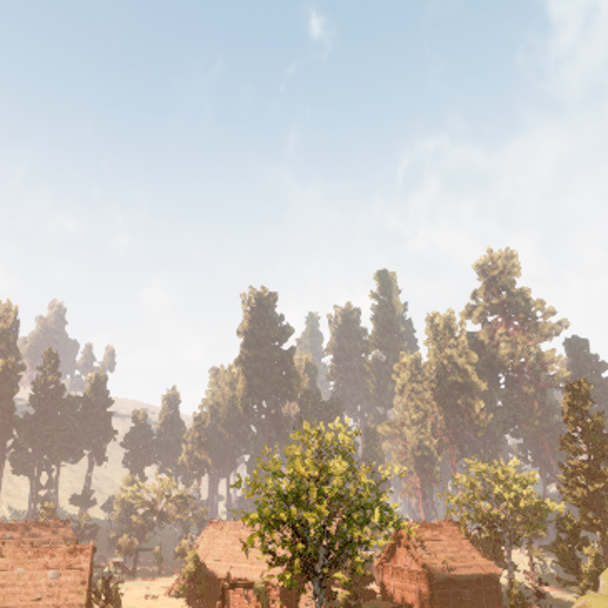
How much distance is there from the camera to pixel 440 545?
186 feet

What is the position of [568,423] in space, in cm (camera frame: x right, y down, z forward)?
(3003, 1424, 6832)

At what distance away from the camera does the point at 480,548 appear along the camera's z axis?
5868cm

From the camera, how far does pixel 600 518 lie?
6266 cm

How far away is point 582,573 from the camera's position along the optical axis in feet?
170

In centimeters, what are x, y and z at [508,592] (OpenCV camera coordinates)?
(1721, 2534, 4980)

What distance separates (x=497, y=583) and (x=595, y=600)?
30666 mm

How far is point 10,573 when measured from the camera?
38.7 metres

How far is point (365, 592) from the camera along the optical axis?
181 feet

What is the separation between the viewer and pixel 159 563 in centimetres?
7295

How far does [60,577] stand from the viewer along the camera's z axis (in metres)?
39.7

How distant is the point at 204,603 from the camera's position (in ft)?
174

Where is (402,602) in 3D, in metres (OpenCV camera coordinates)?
(9.27, 30.39, 55.97)
